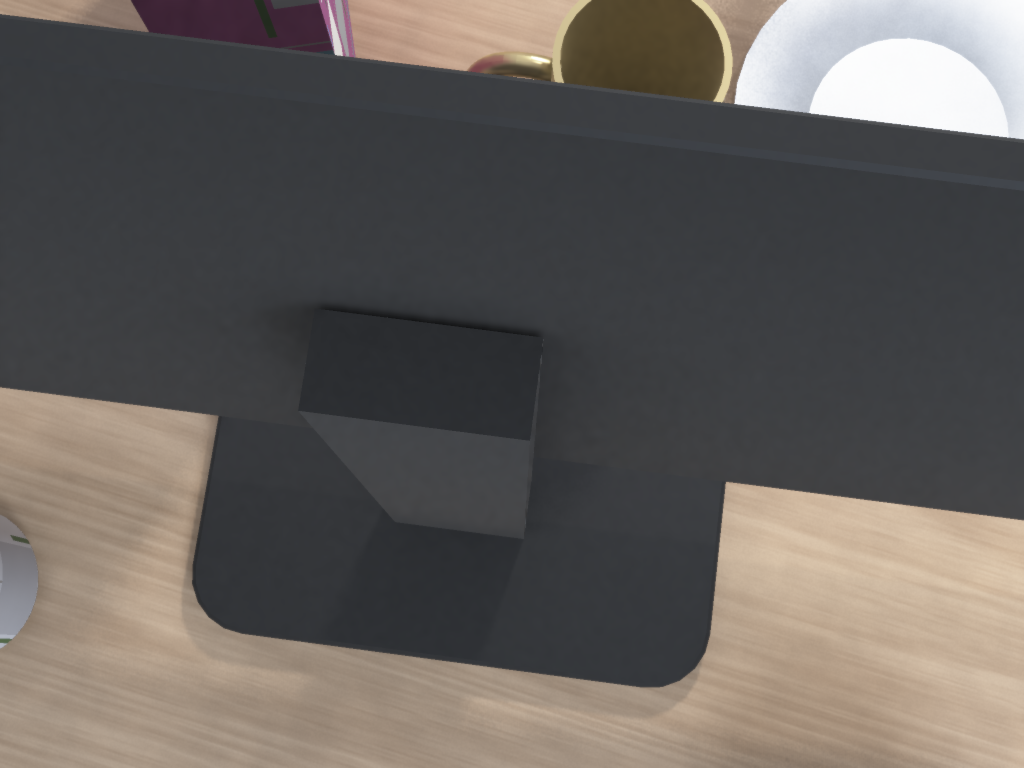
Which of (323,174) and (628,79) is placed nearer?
(323,174)

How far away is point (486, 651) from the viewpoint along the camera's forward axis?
0.585 m

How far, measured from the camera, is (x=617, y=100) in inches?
8.21

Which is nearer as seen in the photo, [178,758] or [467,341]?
[467,341]

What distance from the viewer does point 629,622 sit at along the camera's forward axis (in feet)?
1.925

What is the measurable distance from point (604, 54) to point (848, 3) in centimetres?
12.5

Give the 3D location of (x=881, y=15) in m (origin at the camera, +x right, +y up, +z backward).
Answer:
(0.168, 0.168, -0.640)

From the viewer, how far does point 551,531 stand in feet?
1.949

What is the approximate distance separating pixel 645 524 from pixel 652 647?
2.02 inches

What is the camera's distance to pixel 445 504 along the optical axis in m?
0.497

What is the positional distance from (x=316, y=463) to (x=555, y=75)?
193mm

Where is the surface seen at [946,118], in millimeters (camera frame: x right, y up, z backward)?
(197, 120, -636)

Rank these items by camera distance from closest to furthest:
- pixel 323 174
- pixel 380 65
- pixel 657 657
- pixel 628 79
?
1. pixel 380 65
2. pixel 323 174
3. pixel 657 657
4. pixel 628 79

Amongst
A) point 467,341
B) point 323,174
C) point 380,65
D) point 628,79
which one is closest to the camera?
point 380,65

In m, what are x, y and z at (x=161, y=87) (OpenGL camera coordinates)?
(-0.053, 0.045, -0.211)

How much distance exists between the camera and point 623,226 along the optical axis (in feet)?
0.813

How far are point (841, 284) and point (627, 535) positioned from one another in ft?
1.114

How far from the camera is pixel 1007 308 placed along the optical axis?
0.266 m

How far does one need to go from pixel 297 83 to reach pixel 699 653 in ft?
1.382

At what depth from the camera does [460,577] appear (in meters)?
0.591

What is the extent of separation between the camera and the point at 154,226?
28.8cm

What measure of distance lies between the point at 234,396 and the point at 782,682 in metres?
0.263

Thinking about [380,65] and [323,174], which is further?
[323,174]
